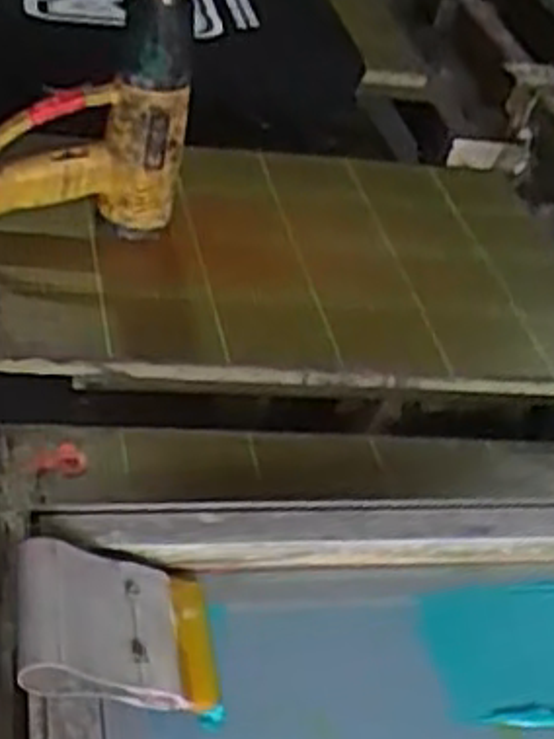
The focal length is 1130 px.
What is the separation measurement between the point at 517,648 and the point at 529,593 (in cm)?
5.3

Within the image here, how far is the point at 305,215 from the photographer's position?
1170mm

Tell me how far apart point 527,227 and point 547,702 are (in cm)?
70.3

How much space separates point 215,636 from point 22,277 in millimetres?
422

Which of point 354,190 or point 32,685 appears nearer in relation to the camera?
point 32,685

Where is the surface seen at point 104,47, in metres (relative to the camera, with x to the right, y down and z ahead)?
(-0.218, -0.399, 1.445)

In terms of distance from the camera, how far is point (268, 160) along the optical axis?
1250 mm

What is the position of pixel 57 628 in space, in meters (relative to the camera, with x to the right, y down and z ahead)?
(-0.128, 0.152, 0.642)

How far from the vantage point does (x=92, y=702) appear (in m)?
0.627

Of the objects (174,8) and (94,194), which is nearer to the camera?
(174,8)

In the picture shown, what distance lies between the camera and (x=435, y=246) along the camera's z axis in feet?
3.866

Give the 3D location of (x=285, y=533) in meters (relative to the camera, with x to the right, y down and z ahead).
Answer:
(0.006, 0.111, 0.761)

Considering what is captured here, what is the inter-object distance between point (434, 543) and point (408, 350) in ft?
1.151

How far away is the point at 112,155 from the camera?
102.3 cm

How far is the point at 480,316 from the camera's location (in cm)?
106.7

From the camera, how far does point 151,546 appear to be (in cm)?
73.2

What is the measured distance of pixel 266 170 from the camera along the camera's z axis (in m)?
1.228

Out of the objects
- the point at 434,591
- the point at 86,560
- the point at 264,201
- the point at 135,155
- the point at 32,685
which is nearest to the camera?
the point at 32,685

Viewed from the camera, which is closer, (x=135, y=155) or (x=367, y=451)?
(x=367, y=451)

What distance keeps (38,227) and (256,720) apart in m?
0.548

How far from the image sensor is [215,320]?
40.00 inches

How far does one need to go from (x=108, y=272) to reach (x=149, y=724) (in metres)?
0.555

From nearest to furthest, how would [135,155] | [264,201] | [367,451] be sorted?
[367,451], [135,155], [264,201]
